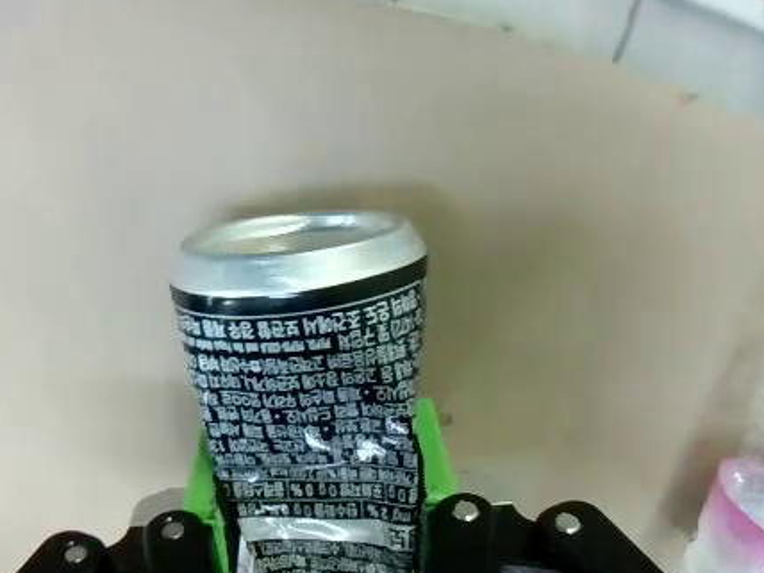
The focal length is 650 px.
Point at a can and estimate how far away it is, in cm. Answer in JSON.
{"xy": [300, 309], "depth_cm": 11.0}
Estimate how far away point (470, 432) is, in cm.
15.9
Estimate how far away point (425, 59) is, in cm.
13.4
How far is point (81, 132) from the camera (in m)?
0.145
